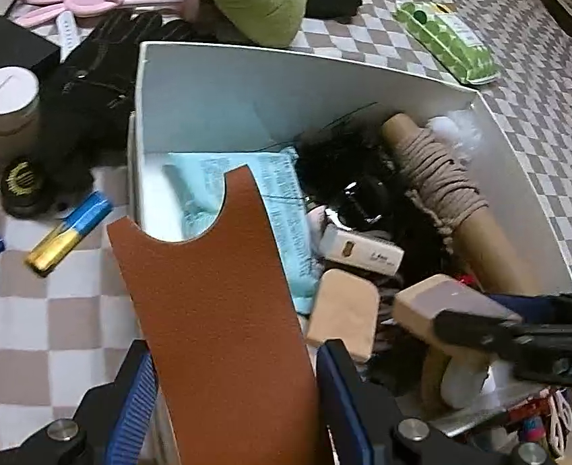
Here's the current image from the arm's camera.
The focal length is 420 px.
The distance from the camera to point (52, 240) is 0.27 meters.
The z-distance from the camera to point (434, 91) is 0.35 meters.
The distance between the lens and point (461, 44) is 0.57 meters.
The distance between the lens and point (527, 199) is 0.32 meters.
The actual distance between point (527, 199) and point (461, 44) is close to 0.37 meters.
